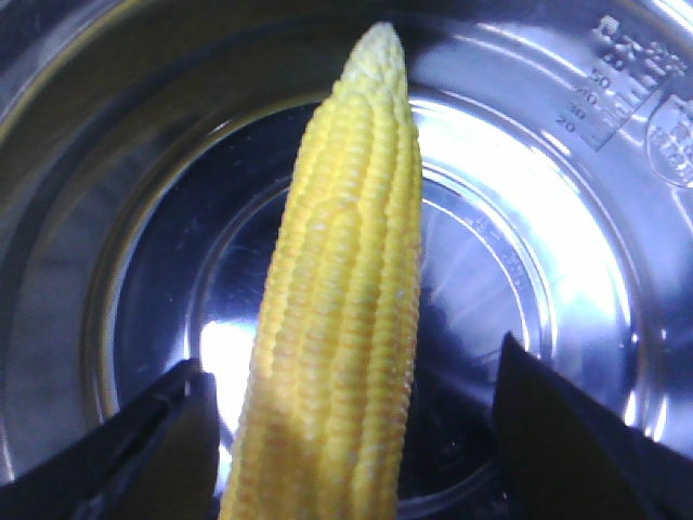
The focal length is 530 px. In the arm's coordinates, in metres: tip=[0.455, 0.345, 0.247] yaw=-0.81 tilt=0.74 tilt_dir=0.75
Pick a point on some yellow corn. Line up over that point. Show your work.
Yellow corn: at (347, 294)
Going straight down, the gripper lands at: (356, 395)
Gap right in the picture ≈ -0.002 m
Gap up in the picture ≈ 0.023 m
Picture right, in the arm's axes = (cos(yaw), sin(yaw)) = (cos(-0.81), sin(-0.81)) = (0.689, -0.724)
Picture up, in the arm's axes = (-sin(yaw), cos(yaw)) = (0.724, 0.689)
Move = gap right * picture right + gap up * picture up = -0.002 * (0.689, -0.724) + 0.023 * (0.724, 0.689) = (0.015, 0.017) m
Target = tip + move = (0.455, 0.345) + (0.015, 0.017) = (0.470, 0.362) m
Length of the move = sqrt(0.015^2 + 0.017^2) = 0.023 m
Lined up already (within 0.02 m)? 0.023 >= 0.02, so no
